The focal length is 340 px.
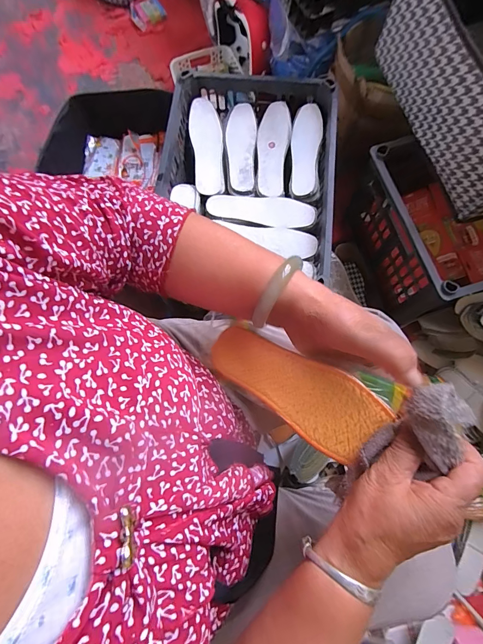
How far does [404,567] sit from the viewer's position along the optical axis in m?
0.333

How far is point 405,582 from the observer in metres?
0.327

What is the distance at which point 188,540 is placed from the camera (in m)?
0.218

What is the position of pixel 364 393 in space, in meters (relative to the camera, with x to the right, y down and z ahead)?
(0.106, 0.062, 0.289)

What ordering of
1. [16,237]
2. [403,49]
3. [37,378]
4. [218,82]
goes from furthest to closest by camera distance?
[218,82]
[403,49]
[16,237]
[37,378]

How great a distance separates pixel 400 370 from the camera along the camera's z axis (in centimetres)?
24.9

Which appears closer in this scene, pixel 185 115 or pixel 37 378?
pixel 37 378

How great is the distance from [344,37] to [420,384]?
2.779ft

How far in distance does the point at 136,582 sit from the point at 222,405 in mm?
164

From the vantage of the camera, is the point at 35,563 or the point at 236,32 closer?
the point at 35,563

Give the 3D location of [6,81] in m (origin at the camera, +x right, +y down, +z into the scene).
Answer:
(-0.789, -0.807, 1.128)

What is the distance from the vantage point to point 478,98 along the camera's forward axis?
1.654 ft

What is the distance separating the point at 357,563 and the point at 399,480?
0.063 metres

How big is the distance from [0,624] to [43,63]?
158.4 centimetres

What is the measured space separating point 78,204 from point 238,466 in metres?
0.252

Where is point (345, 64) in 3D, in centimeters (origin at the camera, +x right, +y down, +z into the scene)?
(22.4, -55.7, 72.4)

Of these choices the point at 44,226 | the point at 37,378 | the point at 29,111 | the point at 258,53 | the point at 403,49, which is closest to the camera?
the point at 37,378

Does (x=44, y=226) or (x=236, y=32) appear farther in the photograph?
(x=236, y=32)

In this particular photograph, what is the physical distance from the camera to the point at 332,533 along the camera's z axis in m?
0.249

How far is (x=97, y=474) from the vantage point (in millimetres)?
192

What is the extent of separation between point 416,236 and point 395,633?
73.4 cm

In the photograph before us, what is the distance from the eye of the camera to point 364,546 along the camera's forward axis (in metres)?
0.228

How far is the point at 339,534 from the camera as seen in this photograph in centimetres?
24.4
